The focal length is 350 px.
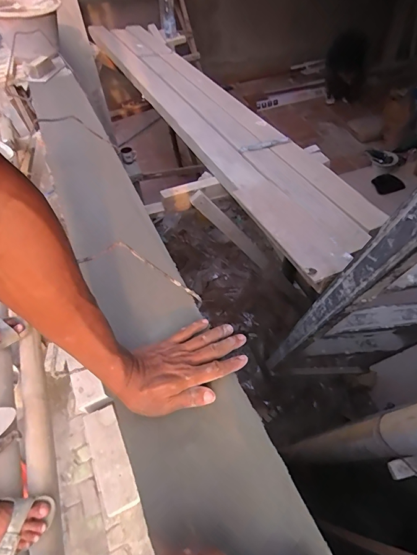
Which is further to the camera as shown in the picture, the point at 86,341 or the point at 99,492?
the point at 99,492

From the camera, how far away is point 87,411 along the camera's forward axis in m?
2.196

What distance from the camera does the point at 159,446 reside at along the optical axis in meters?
0.404

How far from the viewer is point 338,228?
106.5cm

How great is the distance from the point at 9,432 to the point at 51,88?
92.4 centimetres

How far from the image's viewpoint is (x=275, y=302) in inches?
83.51

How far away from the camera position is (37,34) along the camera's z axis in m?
1.099

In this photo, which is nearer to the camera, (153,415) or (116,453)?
(153,415)

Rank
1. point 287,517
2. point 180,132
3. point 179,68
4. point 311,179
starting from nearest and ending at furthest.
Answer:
point 287,517, point 311,179, point 180,132, point 179,68

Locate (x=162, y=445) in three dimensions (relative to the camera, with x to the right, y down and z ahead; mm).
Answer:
(-53, 192, 405)

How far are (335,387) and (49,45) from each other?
6.503ft

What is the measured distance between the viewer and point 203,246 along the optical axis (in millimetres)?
2665

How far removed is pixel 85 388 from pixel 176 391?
6.588ft

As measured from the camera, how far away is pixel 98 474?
78.00 inches

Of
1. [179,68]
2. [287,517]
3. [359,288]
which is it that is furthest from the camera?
[179,68]

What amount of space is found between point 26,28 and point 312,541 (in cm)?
141.5

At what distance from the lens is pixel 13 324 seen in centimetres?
104.8

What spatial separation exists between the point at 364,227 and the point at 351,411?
1.175 meters

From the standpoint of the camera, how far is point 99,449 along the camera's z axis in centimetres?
203.3

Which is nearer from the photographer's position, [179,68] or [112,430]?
[179,68]

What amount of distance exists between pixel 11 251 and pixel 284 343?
1.179 meters

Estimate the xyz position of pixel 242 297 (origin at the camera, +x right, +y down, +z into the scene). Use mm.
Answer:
(212, 124, 2185)

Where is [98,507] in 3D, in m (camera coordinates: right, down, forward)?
(-0.607, 1.274, 1.958)
